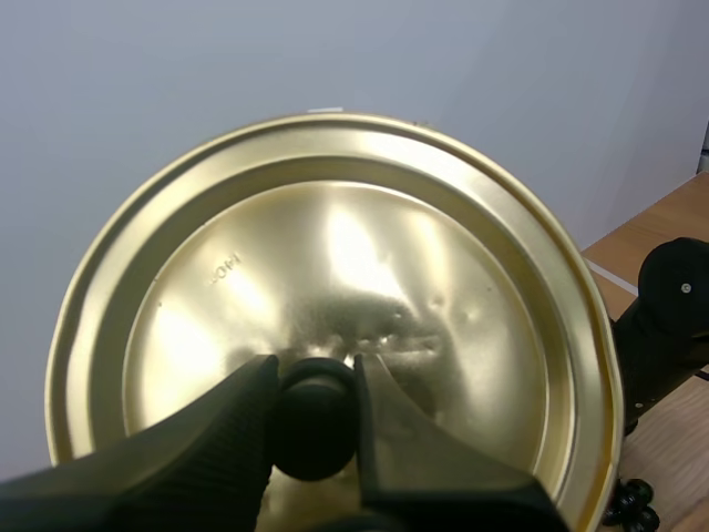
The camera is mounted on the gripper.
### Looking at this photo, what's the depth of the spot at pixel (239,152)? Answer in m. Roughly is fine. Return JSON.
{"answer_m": 0.13}

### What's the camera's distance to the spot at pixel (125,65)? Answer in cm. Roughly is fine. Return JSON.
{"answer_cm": 28}

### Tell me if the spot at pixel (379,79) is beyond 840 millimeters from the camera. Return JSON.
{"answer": false}

